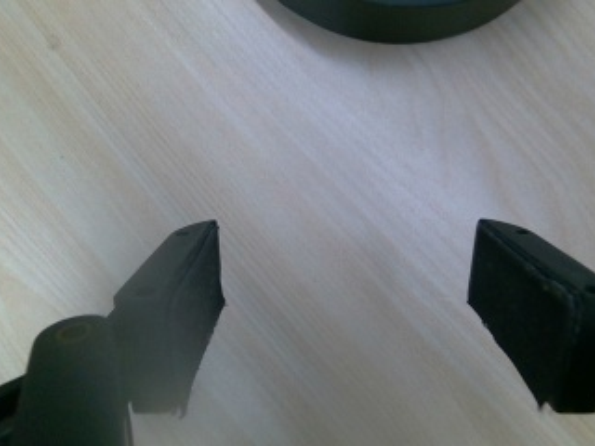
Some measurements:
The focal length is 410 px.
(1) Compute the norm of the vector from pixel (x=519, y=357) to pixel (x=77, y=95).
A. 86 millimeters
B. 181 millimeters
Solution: B
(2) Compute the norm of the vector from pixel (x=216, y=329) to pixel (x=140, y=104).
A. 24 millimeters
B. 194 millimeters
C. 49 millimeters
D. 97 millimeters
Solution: D
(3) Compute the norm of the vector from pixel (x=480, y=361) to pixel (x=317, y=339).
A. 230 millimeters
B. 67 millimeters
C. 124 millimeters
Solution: B
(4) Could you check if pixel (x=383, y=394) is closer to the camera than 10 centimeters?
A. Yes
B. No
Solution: B
